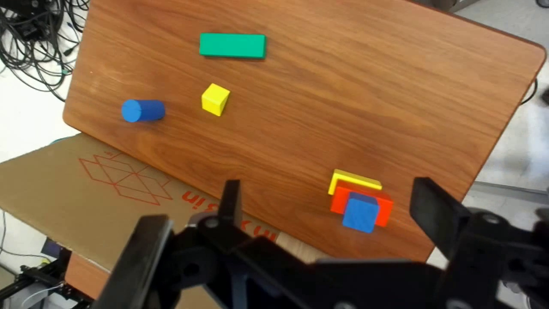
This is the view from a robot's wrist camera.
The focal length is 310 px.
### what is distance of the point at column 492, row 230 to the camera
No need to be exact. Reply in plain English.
The camera sees the point at column 492, row 230 at a depth of 11 cm.

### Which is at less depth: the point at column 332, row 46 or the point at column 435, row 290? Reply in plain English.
Between the point at column 332, row 46 and the point at column 435, row 290, the lens is nearest to the point at column 435, row 290.

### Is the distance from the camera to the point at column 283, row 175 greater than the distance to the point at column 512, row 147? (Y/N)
N.

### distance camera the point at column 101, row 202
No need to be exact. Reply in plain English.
The camera is separated from the point at column 101, row 202 by 42 cm.

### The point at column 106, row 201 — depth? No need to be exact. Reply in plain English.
The estimated depth of the point at column 106, row 201 from the camera is 42 cm.

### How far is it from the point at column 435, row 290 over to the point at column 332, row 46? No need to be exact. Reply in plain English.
The Euclidean distance from the point at column 435, row 290 to the point at column 332, row 46 measures 37 cm.

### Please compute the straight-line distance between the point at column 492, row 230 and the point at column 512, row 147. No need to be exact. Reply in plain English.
distance from the point at column 492, row 230 to the point at column 512, row 147 is roughly 120 cm

